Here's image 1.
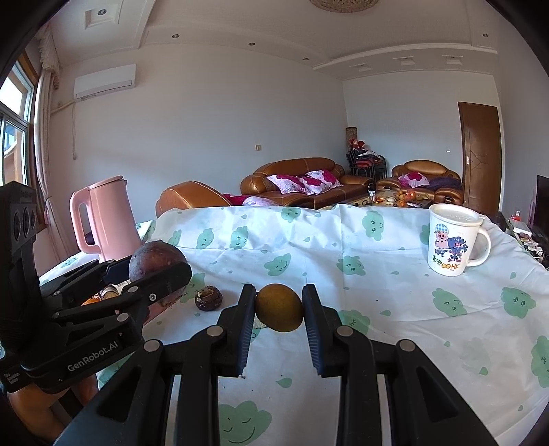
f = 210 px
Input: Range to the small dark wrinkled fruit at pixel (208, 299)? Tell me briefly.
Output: Around 25.8 cm.
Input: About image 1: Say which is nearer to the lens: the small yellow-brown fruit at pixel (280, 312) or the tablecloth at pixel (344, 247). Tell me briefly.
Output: I'd say the small yellow-brown fruit.
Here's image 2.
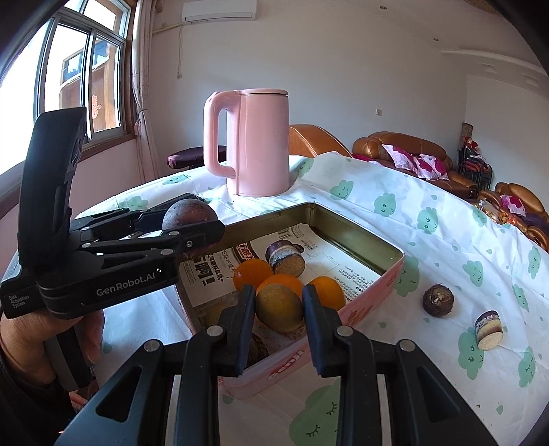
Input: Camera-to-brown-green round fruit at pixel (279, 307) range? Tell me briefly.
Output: Approximately 10.6 cm.
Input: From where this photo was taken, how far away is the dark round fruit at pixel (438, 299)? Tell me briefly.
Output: Somewhere near 16.3 cm.
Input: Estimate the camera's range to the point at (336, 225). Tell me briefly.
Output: I'd say 26.2 cm.
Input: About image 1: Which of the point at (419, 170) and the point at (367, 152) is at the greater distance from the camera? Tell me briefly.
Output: It's the point at (367, 152).
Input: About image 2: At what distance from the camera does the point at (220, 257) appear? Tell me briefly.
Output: 23.6 cm from the camera.
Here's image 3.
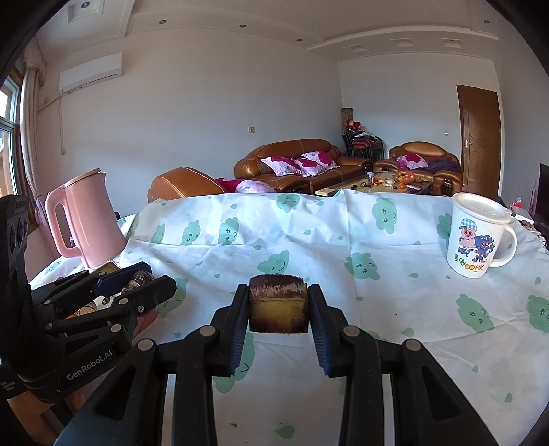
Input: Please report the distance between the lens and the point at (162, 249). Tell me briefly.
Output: Roughly 38.8 cm.
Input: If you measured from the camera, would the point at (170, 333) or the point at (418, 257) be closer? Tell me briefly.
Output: The point at (170, 333).
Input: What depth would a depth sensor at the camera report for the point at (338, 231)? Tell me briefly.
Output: Its depth is about 33.5 cm.
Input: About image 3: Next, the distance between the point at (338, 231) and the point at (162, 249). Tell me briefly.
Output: About 34.1 cm, straight-line.
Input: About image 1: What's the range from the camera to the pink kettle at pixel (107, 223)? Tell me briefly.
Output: Its depth is about 40.1 cm.
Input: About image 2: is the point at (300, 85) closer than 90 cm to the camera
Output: no
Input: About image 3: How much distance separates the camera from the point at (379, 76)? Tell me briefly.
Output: Approximately 299.4 cm.
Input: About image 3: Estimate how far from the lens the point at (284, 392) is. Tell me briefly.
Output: Estimated at 13.3 cm.
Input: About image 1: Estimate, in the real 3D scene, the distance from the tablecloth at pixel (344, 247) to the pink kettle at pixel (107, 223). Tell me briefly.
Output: They're about 55.7 cm apart.
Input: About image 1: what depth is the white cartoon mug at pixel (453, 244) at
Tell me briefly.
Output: Maybe 22.8 cm.
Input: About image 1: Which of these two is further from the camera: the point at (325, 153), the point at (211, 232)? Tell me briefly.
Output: The point at (325, 153).
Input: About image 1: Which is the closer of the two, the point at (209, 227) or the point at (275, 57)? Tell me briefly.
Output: Going with the point at (209, 227).
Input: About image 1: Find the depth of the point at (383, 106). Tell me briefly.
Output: It's roughly 337.8 cm from the lens.
